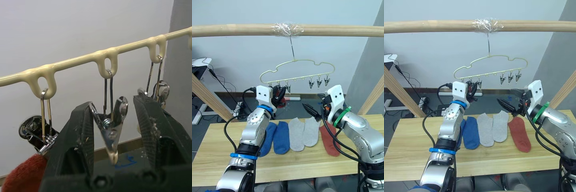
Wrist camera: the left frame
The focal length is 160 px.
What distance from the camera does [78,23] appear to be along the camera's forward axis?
0.72 meters

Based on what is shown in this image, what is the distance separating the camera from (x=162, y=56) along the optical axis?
14.0 centimetres

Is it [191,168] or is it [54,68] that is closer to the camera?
[191,168]

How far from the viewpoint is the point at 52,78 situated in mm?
100

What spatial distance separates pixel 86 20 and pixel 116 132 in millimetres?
721

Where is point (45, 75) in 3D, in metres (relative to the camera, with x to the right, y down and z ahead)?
(-0.031, -0.012, 0.098)

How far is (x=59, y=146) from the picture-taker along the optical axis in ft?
0.22

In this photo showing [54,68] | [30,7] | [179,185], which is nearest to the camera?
[179,185]

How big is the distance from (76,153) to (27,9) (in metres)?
0.74

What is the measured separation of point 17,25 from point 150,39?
692 mm

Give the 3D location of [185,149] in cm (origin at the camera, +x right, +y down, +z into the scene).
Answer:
(3.6, 2.2, 6.2)

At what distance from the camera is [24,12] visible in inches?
25.47

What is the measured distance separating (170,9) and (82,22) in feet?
1.53

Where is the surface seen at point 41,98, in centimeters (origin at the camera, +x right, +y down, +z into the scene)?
(-3.6, 0.2, 10.7)

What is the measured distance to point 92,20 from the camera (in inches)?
28.78

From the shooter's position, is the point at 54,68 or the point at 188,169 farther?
the point at 54,68

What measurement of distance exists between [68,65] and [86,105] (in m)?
0.03

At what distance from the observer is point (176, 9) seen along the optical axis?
30.15 inches

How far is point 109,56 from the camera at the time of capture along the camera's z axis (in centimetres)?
11.9

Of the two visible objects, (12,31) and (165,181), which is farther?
(12,31)

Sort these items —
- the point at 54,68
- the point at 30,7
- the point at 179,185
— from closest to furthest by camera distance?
the point at 179,185 → the point at 54,68 → the point at 30,7

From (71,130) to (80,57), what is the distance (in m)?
0.06

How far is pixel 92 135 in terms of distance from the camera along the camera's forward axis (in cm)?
9.3
